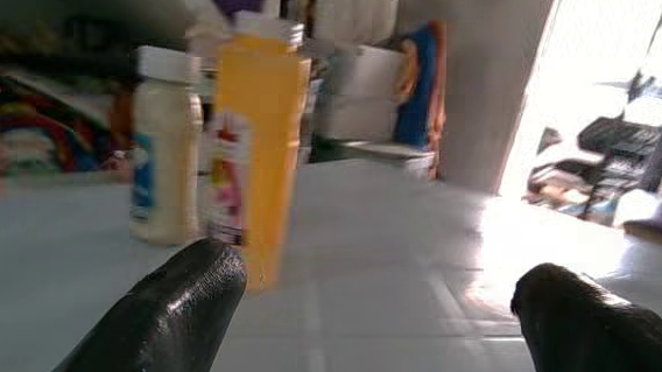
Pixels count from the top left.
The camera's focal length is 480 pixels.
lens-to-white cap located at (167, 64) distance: 341 mm
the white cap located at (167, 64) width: 21 mm
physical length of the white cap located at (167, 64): 42 mm
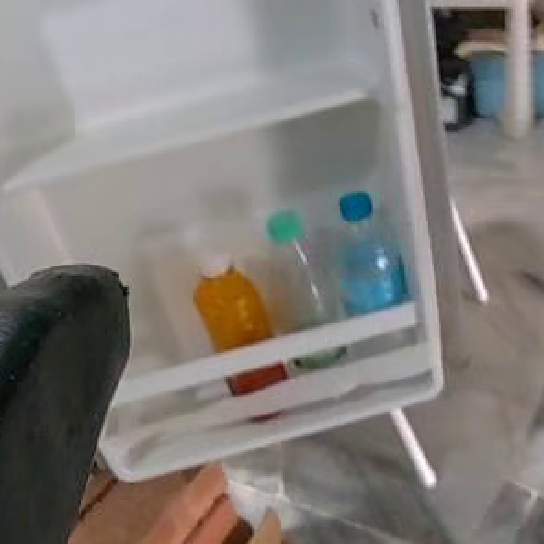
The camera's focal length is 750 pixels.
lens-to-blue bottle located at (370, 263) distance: 691 mm
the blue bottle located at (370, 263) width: 49 mm
